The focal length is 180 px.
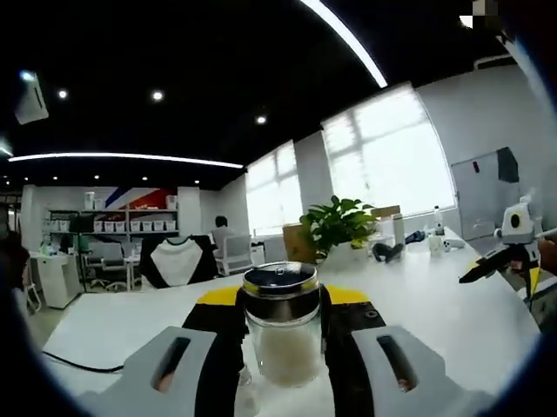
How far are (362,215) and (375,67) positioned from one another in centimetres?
182.4

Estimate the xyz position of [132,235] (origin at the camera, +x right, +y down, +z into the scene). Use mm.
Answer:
(-3650, 705, 3247)

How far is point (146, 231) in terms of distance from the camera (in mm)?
3514

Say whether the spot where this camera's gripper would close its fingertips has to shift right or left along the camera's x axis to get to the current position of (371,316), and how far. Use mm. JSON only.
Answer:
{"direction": "right", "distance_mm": 41}

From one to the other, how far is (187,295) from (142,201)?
457.3 centimetres

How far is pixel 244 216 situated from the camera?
14.670 feet

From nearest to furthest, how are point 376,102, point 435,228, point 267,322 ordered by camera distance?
point 267,322 < point 435,228 < point 376,102

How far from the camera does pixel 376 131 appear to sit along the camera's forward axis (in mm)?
2177

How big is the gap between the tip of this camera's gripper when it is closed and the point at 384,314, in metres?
0.355

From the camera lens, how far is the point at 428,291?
0.334 meters

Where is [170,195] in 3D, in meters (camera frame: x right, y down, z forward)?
(-3.103, -0.314, 4.280)

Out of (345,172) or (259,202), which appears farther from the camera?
(259,202)

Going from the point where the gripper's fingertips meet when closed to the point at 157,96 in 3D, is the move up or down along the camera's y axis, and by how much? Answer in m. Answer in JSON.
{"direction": "up", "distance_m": 1.338}

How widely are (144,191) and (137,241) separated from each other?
137.7 cm

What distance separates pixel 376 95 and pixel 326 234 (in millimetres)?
2448

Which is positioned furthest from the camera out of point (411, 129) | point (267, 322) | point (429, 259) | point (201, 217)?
point (201, 217)

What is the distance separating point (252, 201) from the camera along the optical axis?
13.912 ft

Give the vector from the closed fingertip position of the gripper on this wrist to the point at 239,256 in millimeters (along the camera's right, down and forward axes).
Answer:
(-620, 648, 2313)

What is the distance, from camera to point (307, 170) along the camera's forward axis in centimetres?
304.2

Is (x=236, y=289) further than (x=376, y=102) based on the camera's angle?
No

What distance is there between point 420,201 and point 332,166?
4.737 feet

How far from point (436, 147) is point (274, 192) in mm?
2986

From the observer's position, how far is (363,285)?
1.773 ft

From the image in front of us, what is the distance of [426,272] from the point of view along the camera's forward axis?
46.5cm

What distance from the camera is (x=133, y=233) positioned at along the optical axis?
3.260 metres

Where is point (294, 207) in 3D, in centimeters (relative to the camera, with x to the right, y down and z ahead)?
(18.2, 1.0, 330.0)

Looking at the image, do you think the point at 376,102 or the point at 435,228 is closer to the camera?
the point at 435,228
